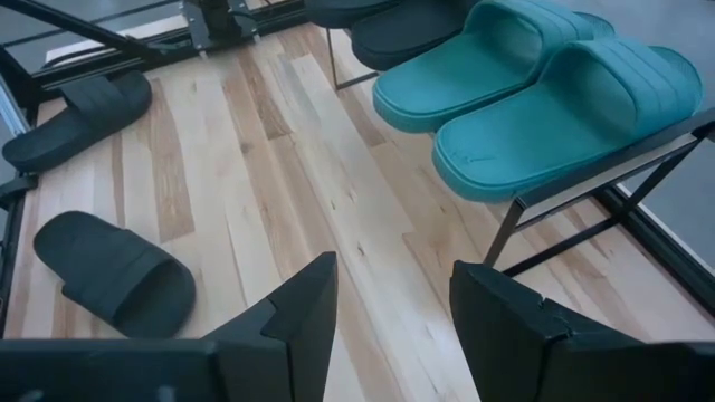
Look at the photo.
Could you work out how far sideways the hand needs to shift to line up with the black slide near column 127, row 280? Something like 26.1 centimeters left.
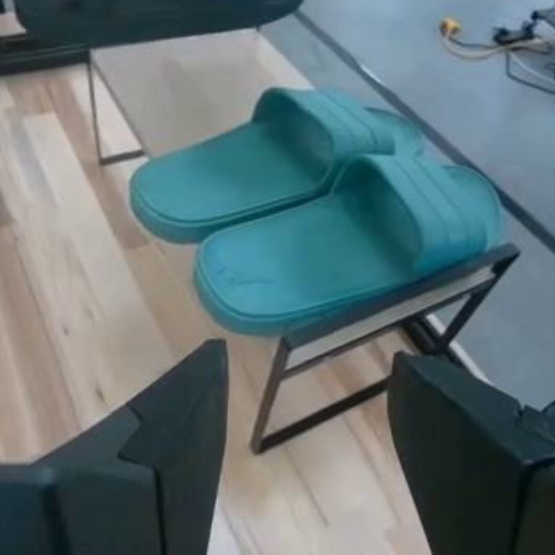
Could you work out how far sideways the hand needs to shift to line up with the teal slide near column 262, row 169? Something like 0.8 centimeters left.
